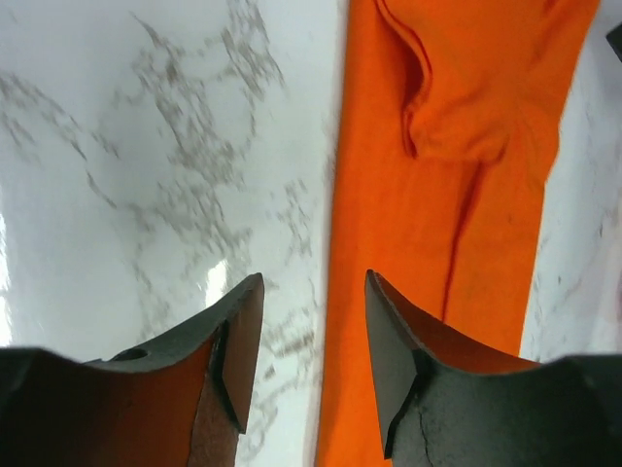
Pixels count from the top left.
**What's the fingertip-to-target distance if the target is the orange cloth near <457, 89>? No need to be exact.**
About 16 centimeters.

